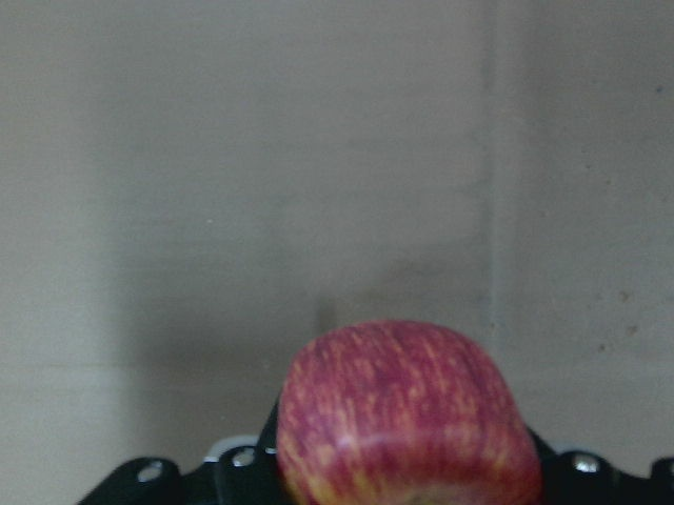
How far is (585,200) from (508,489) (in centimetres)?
11.7

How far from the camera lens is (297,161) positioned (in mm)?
178

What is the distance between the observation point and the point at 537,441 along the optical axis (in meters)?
0.120

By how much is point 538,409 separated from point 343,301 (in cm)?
8.5

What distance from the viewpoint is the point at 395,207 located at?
7.05 inches

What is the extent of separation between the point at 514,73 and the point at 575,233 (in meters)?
0.062

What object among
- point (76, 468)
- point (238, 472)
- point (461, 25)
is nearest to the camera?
point (238, 472)

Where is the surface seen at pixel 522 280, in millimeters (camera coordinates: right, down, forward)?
(68, 10, 181)

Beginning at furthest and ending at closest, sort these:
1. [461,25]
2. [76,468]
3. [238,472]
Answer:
[76,468]
[461,25]
[238,472]

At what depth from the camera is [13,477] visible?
195 millimetres

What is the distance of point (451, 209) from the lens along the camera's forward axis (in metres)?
0.179

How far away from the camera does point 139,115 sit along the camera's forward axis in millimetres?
178

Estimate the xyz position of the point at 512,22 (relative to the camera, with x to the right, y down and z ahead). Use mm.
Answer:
(61, -82, 171)

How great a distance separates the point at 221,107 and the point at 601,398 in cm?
17.8

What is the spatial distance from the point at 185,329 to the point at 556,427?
0.146m

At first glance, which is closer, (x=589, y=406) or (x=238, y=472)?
(x=238, y=472)

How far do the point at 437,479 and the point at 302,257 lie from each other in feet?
0.337

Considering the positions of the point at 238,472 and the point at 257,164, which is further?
the point at 257,164

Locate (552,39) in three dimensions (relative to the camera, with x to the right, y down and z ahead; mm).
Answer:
(75, -76, 172)

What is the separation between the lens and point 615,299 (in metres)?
0.181

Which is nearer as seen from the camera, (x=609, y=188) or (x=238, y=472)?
(x=238, y=472)

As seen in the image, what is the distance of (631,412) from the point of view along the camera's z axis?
18.5cm

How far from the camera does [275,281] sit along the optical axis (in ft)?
0.601
